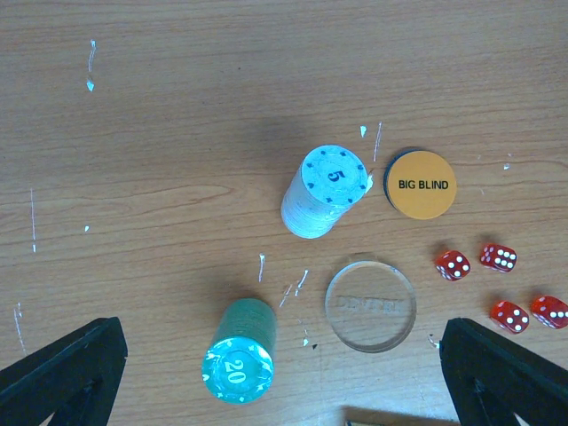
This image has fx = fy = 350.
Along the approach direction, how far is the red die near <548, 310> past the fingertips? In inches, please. 4.3 in
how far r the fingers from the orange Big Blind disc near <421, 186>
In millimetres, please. 183 mm
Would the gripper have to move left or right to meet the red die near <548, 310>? right
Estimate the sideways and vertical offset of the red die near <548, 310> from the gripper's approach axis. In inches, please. right: 6.9 in, down: 3.2 in
